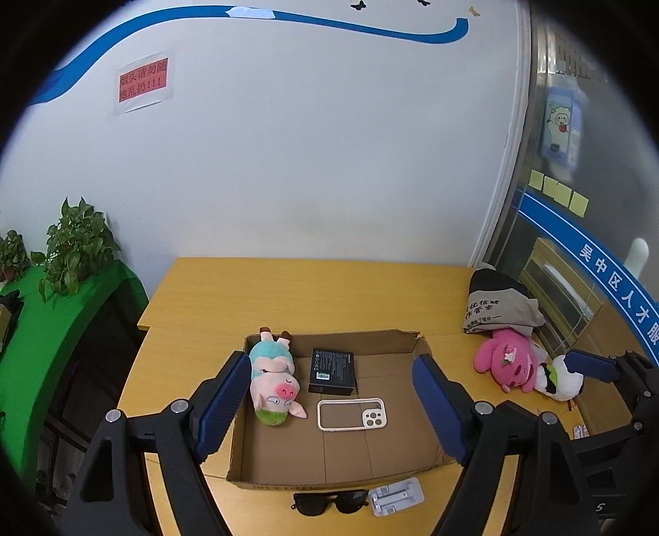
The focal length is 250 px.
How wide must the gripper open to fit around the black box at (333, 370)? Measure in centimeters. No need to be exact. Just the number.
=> 10
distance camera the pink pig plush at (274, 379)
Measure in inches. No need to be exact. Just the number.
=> 18
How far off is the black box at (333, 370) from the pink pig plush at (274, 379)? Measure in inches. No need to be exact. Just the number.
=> 6
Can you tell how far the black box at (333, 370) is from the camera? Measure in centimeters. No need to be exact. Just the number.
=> 55
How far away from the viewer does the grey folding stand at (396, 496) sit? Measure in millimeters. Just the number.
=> 348
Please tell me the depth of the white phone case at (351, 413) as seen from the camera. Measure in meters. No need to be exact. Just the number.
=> 0.51
